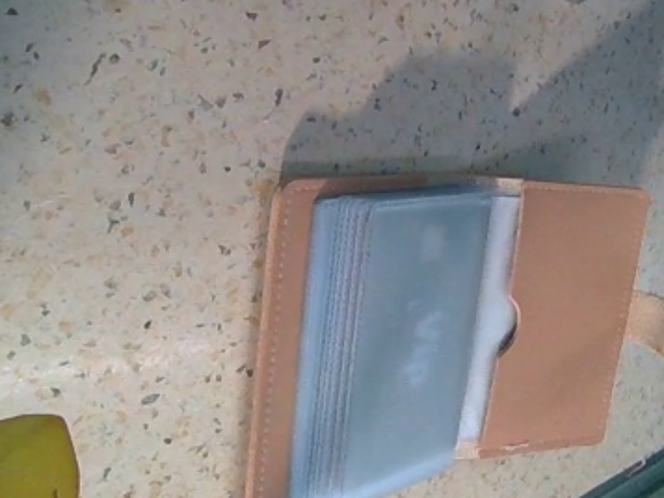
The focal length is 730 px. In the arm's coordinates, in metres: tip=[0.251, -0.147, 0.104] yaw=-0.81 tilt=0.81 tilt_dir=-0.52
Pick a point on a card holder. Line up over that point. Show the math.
Card holder: at (577, 249)
Going straight down, the gripper lands at: (77, 267)
Gap right in the picture ≈ 0.171 m
Gap up in the picture ≈ -0.032 m (measured in the arm's xy plane; from this camera angle, the point appears above the landing spot)
Picture right, in the arm's axes = (cos(yaw), sin(yaw)) = (cos(-0.81), sin(-0.81)) = (0.689, -0.724)
Picture up, in the arm's axes = (-sin(yaw), cos(yaw)) = (0.724, 0.689)
Move = gap right × picture right + gap up × picture up = 0.171 × (0.689, -0.724) + (-0.032) × (0.724, 0.689) = (0.095, -0.146) m
New position = tip + move = (0.251, -0.147) + (0.095, -0.146) = (0.346, -0.293) m
Distance to move = √(0.095² + (-0.146)²) = 0.174 m
Already lined up (within 0.02 m)? 0.174 ≥ 0.02, so no
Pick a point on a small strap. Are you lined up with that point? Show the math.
Small strap: at (663, 327)
Going straight down, the gripper lands at: (77, 267)
Gap right in the picture ≈ 0.195 m
Gap up in the picture ≈ -0.062 m
Picture right, in the arm's axes = (cos(yaw), sin(yaw)) = (cos(-0.81), sin(-0.81)) = (0.689, -0.724)
Picture up, in the arm's axes = (-sin(yaw), cos(yaw)) = (0.724, 0.689)
Move = gap right × picture right + gap up × picture up = 0.195 × (0.689, -0.724) + (-0.062) × (0.724, 0.689) = (0.089, -0.184) m
New position = tip + move = (0.251, -0.147) + (0.089, -0.184) = (0.340, -0.331) m
Distance to move = √(0.089² + (-0.184)²) = 0.204 m
Lined up (within 0.02 m)? 0.204 ≥ 0.02, so no
